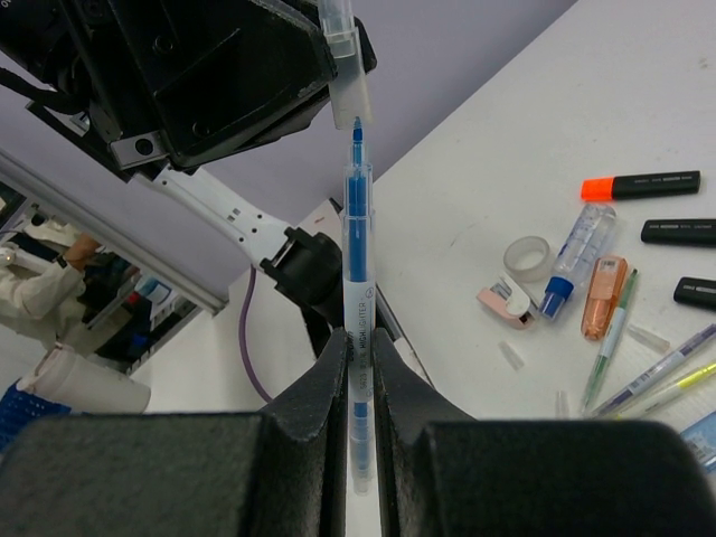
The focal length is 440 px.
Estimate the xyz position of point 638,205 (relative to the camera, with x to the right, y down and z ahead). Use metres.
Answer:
(0.276, -0.071, 0.443)

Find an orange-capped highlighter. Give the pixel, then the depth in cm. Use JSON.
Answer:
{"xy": [640, 186], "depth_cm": 43.7}

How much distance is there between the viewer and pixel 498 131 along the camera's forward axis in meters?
0.651

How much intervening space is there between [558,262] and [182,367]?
681mm

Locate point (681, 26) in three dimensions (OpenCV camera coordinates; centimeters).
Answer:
(39.4, -31.1, 54.4)

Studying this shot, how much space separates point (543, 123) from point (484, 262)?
231 millimetres

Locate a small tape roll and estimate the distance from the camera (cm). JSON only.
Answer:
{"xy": [526, 257], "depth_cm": 48.9}

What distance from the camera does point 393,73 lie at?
29.11 inches

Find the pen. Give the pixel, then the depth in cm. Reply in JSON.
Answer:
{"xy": [356, 257], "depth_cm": 13.0}

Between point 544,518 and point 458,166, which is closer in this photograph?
point 544,518

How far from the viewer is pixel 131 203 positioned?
73.1cm

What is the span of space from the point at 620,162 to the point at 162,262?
72.2 centimetres

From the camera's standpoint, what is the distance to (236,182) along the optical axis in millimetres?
767

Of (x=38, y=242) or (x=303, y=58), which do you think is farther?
(x=38, y=242)

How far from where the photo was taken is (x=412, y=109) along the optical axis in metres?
0.785

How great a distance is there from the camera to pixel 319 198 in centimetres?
83.1

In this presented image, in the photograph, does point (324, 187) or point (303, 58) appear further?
point (324, 187)

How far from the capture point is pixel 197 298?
832 mm

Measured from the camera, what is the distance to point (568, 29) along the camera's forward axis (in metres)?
0.685

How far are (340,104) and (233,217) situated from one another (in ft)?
1.329
